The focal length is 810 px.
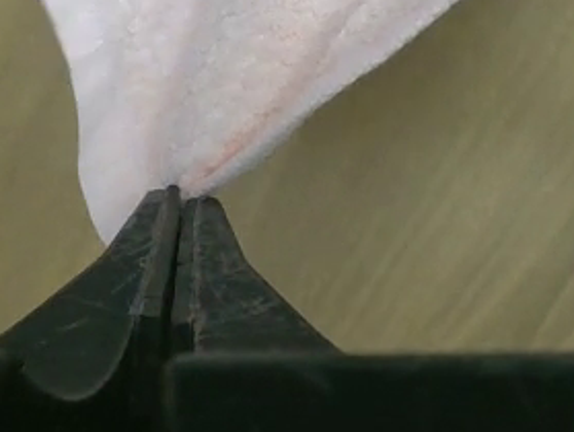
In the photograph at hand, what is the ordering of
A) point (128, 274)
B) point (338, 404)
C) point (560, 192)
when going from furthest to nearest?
point (560, 192), point (128, 274), point (338, 404)

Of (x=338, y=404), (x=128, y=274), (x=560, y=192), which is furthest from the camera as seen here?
(x=560, y=192)

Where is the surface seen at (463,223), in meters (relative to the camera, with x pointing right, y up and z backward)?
(0.049, -0.001, -0.233)

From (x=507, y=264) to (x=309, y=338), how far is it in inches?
6.39

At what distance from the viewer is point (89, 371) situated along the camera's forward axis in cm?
7.2

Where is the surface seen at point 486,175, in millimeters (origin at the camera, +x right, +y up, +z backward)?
(54, 11, -226)

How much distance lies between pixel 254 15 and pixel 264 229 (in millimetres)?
69

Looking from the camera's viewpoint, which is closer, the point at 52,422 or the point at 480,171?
the point at 52,422

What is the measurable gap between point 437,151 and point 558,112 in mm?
33

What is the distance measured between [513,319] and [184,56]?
0.398 ft

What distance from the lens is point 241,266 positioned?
0.107 m

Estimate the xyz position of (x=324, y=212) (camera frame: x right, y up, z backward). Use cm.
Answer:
(1.0, 0.1, -23.6)

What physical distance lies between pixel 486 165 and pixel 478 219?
0.016 metres

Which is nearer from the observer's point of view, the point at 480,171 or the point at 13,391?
the point at 13,391

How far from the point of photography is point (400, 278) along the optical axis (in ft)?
0.795

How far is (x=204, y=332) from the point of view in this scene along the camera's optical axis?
0.085 m

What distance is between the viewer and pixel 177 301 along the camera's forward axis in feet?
0.314

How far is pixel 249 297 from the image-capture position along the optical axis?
96mm

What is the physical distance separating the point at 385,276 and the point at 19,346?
17.2cm

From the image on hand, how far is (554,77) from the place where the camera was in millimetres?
213

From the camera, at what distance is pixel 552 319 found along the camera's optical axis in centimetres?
24.2

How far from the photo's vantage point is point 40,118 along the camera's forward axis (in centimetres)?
23.4
